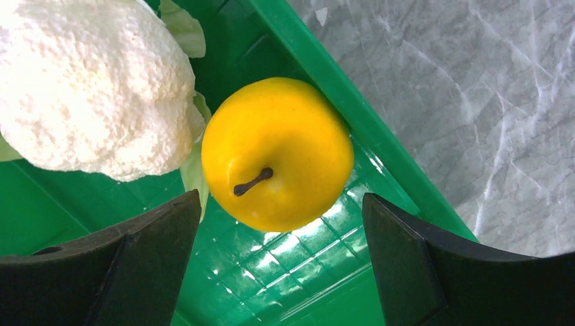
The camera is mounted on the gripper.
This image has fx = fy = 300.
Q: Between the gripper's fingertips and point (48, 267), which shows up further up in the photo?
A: the gripper's fingertips
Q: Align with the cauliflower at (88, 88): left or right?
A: left
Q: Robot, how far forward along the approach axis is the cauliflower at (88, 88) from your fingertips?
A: 15 mm
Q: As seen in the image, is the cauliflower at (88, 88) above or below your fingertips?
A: above
